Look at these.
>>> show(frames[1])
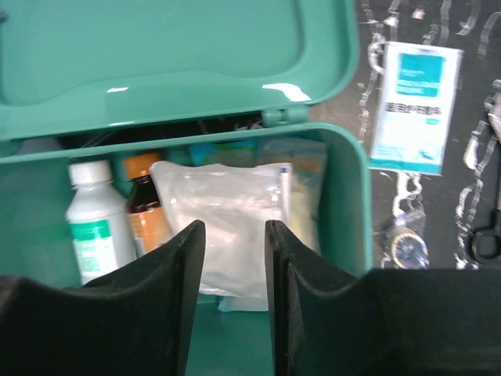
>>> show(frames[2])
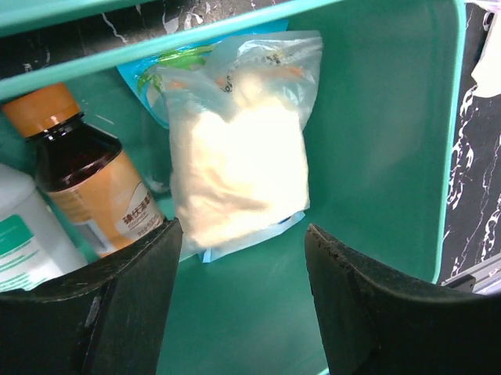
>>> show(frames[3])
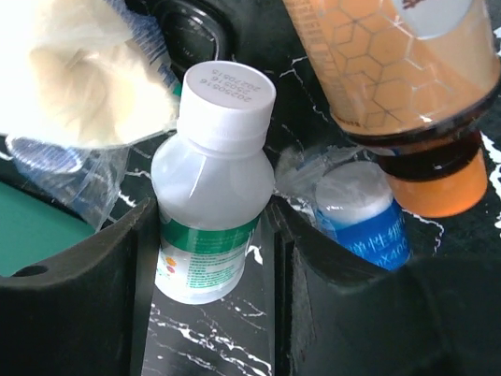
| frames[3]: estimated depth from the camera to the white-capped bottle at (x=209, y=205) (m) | 0.120 |
